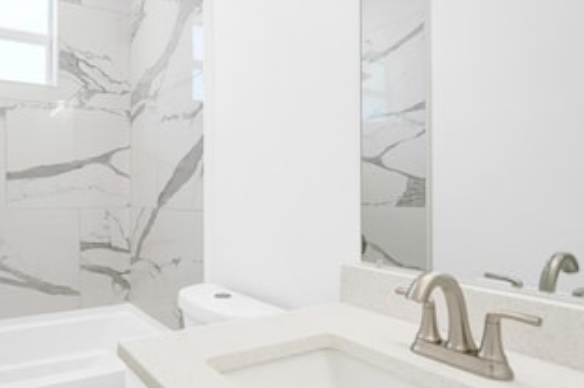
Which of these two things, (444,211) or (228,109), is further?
(228,109)

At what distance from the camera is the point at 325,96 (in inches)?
49.2

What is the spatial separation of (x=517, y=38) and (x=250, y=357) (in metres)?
0.76

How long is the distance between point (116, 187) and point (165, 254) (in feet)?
2.03

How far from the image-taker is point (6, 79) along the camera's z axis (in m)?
1.90

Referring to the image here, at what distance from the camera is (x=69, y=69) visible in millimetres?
2119

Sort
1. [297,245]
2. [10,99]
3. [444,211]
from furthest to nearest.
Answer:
[10,99] > [297,245] > [444,211]

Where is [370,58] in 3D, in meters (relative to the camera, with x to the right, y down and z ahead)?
(0.17, -0.33, 1.15)

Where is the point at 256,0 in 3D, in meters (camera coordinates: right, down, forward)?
(-0.14, -0.65, 1.47)

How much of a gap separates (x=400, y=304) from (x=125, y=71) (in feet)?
6.66

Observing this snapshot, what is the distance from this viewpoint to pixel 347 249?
3.90 feet

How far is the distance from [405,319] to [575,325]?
296 mm

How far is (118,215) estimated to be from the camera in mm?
2332

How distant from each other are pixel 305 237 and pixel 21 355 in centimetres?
166

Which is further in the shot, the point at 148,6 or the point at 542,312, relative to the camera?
the point at 148,6

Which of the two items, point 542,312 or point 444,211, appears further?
point 444,211

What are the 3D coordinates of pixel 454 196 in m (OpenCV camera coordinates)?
(0.31, 0.01, 1.01)

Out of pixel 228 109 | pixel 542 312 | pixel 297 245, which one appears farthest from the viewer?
pixel 228 109

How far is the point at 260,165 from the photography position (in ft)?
4.78

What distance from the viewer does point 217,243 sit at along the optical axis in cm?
163

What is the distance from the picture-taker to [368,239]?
1146 millimetres

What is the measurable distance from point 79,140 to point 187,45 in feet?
2.81

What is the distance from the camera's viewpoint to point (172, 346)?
2.43 feet
